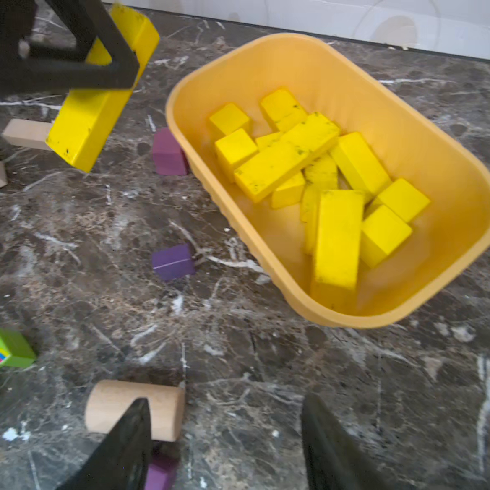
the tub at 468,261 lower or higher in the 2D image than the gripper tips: Higher
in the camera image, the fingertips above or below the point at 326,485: Above
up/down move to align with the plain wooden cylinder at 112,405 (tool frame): Down 7.9 cm
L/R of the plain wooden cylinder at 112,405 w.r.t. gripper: Left
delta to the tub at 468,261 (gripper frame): Right 14.5 cm / up 0.6 cm / forward 8.7 cm
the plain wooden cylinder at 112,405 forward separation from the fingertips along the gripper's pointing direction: 5.9 cm
